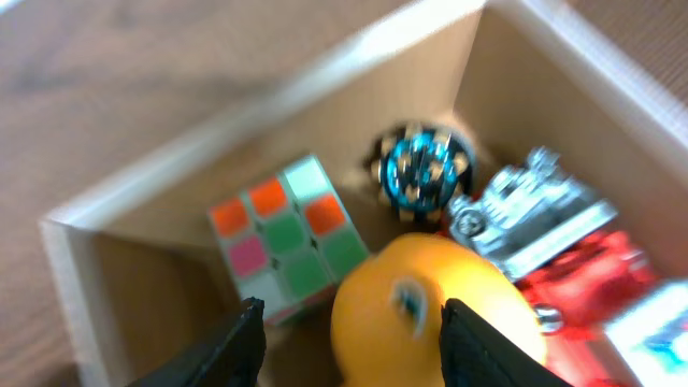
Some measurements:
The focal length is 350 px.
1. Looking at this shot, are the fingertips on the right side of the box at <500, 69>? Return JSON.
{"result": false}
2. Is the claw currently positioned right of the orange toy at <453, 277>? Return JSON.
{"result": false}
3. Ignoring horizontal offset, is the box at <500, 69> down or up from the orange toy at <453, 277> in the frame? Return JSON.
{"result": "up"}
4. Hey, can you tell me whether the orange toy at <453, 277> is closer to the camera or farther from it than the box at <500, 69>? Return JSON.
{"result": "closer"}
